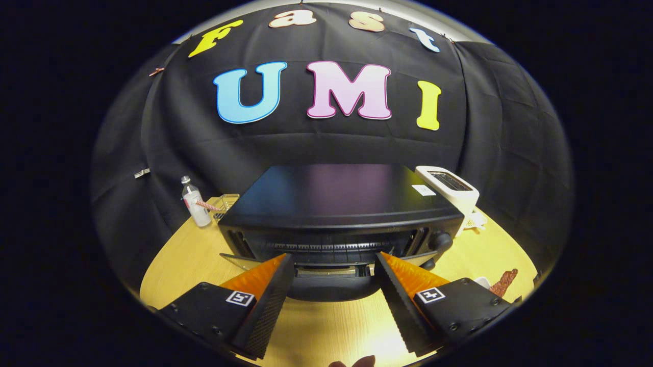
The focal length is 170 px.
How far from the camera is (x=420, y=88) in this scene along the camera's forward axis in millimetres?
575

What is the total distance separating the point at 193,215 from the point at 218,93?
1.968ft

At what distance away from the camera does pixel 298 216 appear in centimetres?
18.6

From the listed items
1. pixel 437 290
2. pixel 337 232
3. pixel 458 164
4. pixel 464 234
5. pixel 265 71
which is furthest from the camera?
pixel 458 164

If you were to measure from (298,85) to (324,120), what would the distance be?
0.208 metres

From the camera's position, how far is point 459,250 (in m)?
0.300

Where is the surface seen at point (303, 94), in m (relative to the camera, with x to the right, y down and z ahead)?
(-0.113, -0.443, 0.565)

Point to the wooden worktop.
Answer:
(326, 331)

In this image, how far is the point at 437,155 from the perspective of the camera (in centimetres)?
74.1

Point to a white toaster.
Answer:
(451, 186)

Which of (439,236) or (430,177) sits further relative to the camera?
(430,177)

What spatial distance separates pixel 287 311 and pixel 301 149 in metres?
0.633

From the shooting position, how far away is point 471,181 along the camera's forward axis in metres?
0.758

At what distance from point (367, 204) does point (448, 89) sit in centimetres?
96.4

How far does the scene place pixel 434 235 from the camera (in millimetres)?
187

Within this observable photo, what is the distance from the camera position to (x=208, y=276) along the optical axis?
247mm

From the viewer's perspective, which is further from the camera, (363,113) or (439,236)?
(363,113)

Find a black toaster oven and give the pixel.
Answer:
(336, 214)

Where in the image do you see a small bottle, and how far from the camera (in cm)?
(194,208), 35.8 cm

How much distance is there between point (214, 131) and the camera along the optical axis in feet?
1.840

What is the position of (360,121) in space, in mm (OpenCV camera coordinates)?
(123, -329, 637)
